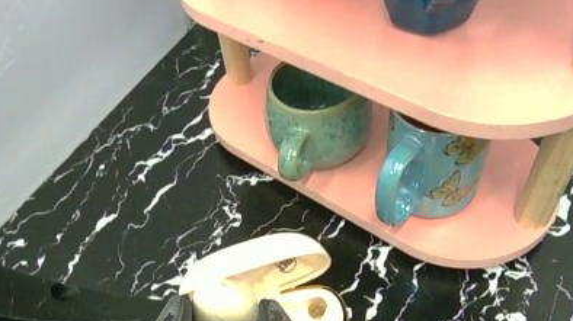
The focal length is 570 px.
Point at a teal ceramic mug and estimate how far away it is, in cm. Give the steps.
Position in the image: (319, 122)
Endpoints: (268, 119), (368, 134)
Span in the image = √((368 − 268)² + (134 − 119)²) = 101 px
Physical span ≈ 9.9 cm
Distance from the camera = focal length × physical span / span in the image = 570 × 9.9 / 101 = 55.9 cm
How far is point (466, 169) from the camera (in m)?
0.470
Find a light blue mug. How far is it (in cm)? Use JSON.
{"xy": [432, 167], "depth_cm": 46.6}
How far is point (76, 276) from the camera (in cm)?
59.8
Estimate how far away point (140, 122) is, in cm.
71.7
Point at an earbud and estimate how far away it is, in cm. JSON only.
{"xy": [224, 305], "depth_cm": 14.3}
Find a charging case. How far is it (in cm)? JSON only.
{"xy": [271, 267], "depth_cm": 18.7}
